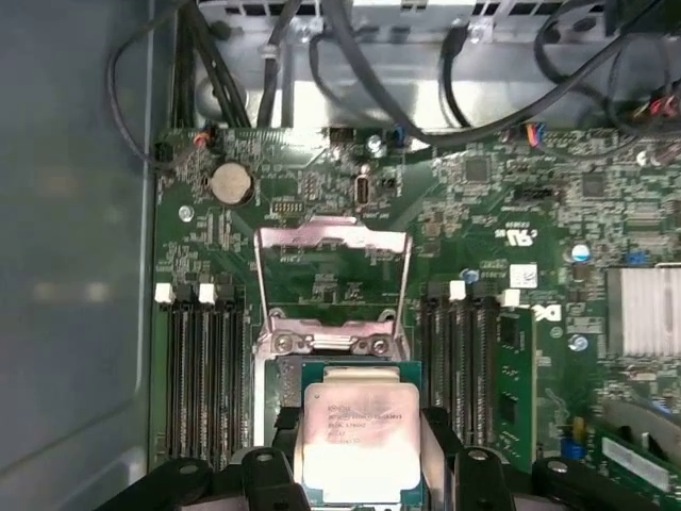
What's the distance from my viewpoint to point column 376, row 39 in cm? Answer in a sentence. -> That's 23.0 cm.
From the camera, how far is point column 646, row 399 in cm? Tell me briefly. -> Roughly 20.2 cm.
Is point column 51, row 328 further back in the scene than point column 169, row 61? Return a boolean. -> false
